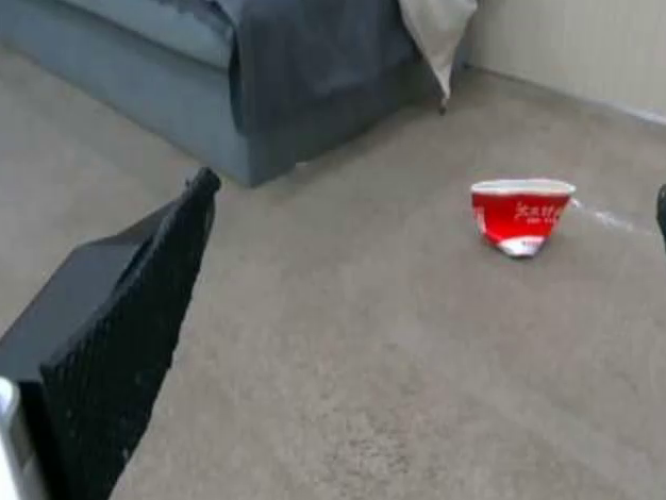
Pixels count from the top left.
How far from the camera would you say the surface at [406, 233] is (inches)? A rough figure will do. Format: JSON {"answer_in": 33}
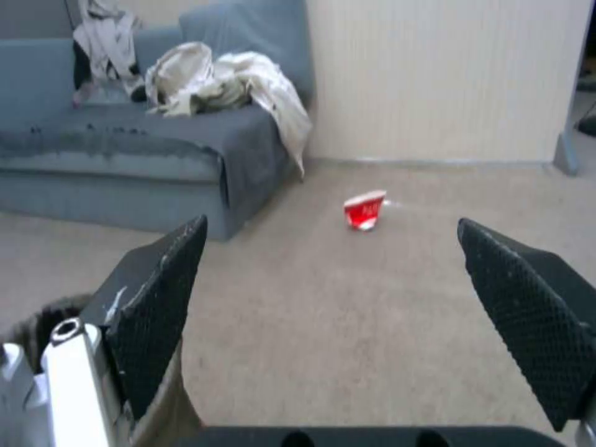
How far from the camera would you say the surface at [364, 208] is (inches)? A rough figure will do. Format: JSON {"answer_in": 40}
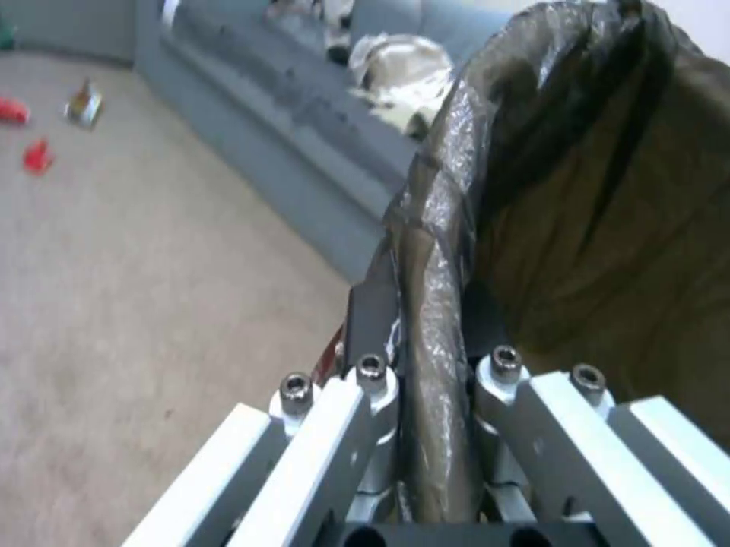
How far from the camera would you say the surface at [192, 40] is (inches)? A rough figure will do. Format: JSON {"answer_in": 48}
